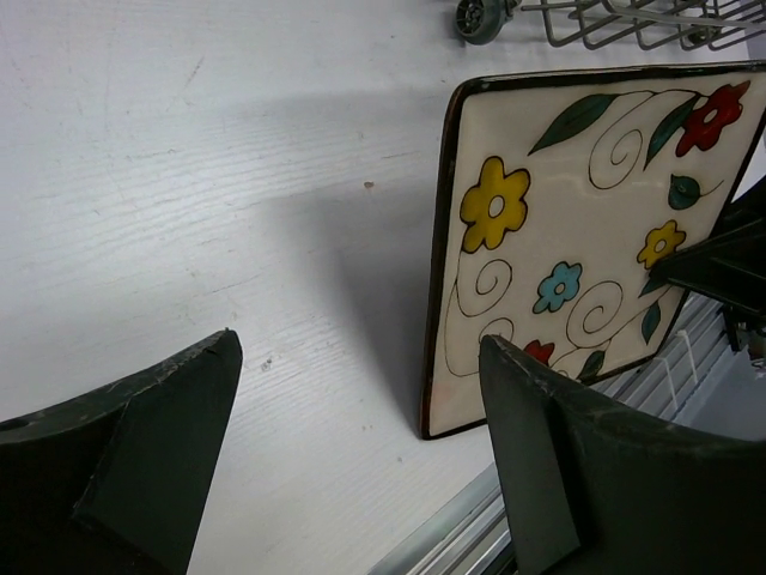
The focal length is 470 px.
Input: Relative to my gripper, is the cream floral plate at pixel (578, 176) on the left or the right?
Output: right
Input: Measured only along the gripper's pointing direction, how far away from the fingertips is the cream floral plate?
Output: 114 mm
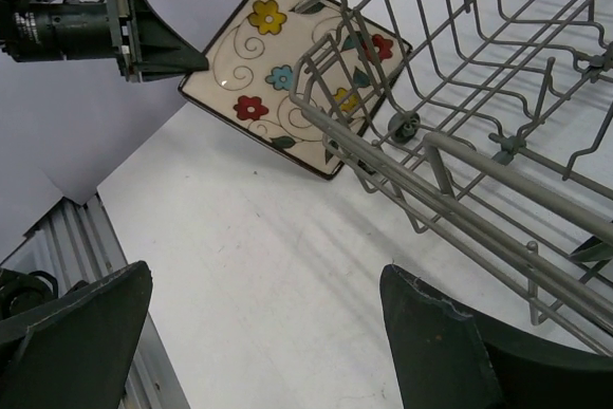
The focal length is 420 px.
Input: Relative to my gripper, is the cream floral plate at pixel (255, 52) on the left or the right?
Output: left
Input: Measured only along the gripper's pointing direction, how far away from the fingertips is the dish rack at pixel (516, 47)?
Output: 344 mm
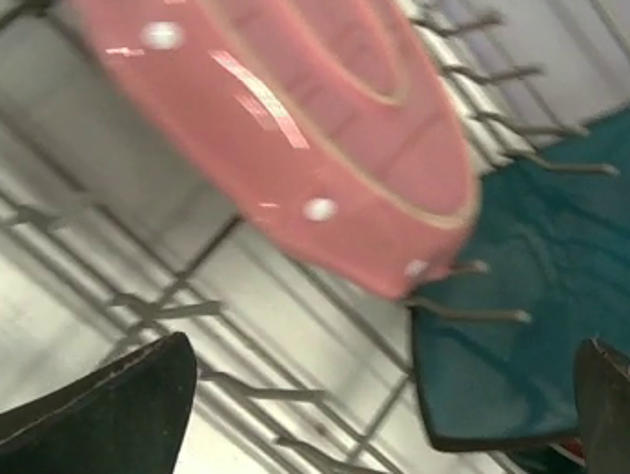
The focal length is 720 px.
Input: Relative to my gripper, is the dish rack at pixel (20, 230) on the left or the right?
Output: left
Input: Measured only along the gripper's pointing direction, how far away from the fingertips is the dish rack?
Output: 104 mm
